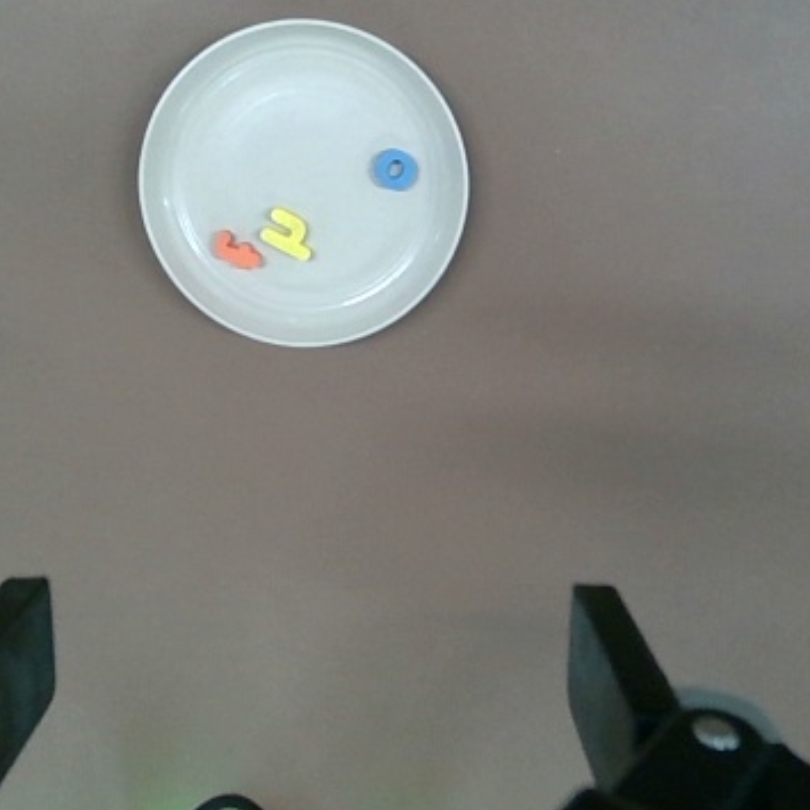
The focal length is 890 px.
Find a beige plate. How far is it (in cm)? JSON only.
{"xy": [302, 96], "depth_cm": 53.8}
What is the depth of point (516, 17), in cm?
53.4
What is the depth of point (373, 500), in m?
0.605
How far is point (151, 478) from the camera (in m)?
0.600
